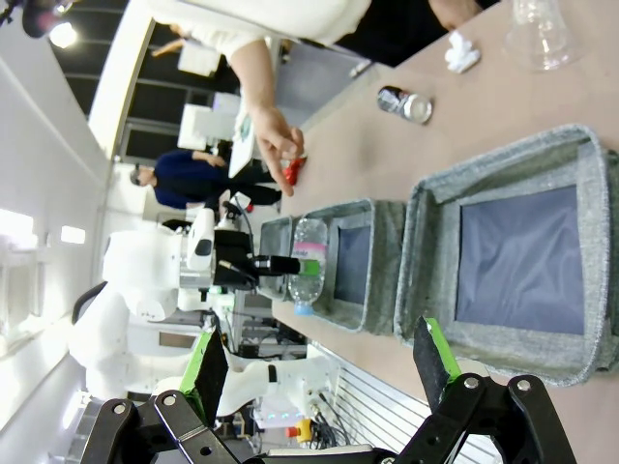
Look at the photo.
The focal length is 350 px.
Between the spot at <360, 250> and the spot at <281, 355>, the one that lies farther from the camera is the spot at <281, 355>.
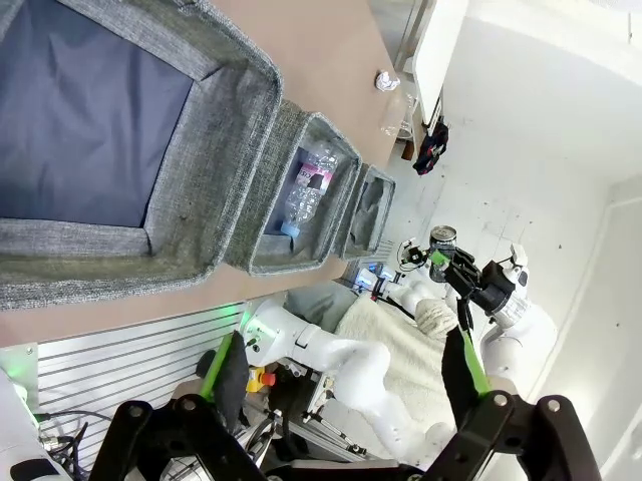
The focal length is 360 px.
Between the spot at <618, 300> and the spot at <99, 409>, the one that lies farther from the camera is the spot at <618, 300>.
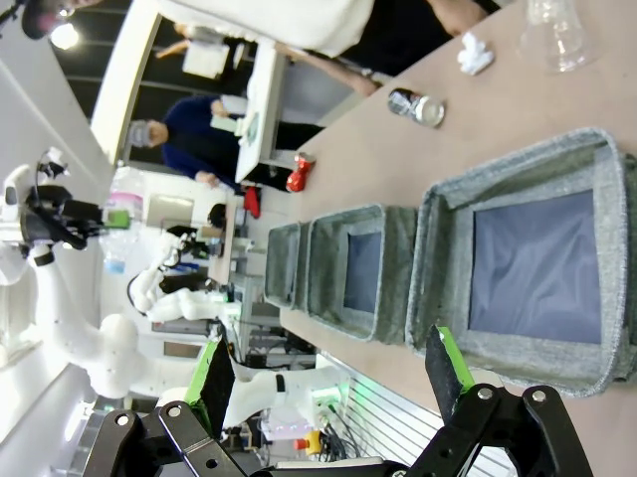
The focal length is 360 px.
Between the spot at <228, 300> and the spot at <198, 395>, the one that lies farther from the camera is the spot at <228, 300>.
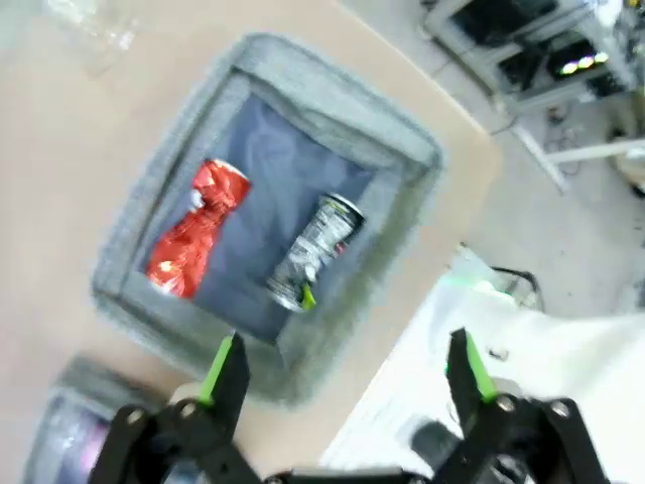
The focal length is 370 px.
Between the spot at <204, 301> and the spot at <395, 414>, the one that lies farther from the camera is the spot at <395, 414>.
